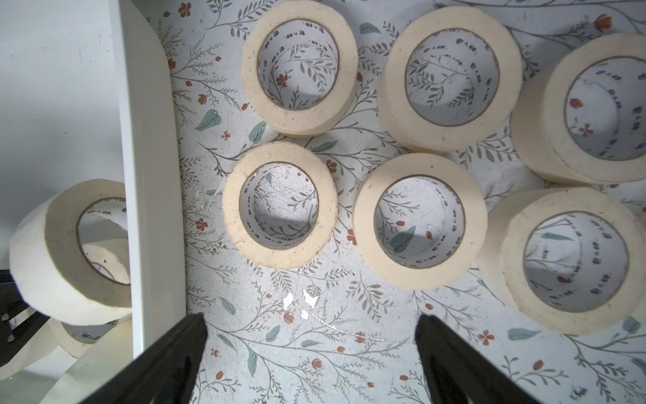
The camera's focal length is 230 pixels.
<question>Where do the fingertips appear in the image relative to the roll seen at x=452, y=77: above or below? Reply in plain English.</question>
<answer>In the image, the fingertips are below the roll seen at x=452, y=77.</answer>
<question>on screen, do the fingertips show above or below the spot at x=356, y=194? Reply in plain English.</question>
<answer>In the shot, the fingertips are below the spot at x=356, y=194.</answer>
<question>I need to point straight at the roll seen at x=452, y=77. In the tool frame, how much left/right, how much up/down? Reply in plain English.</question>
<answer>It's 6 in right and 3 in up.</answer>
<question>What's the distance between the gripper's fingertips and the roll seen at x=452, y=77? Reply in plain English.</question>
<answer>roughly 10 in</answer>
